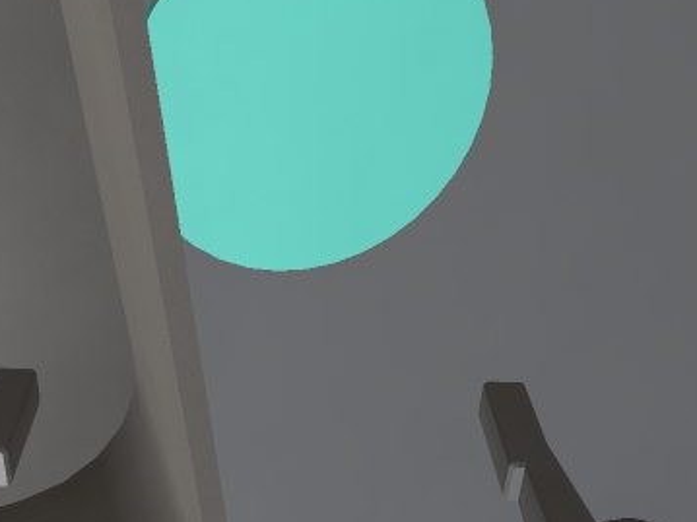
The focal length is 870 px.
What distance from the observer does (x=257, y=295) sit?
0.832 feet

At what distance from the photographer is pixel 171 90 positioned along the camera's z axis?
0.21m

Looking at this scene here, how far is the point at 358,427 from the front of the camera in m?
0.30

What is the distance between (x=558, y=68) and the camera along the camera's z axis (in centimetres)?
25.7

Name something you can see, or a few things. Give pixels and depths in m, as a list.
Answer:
- coaster (317, 78): 0.221 m

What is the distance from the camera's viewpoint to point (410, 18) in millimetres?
224
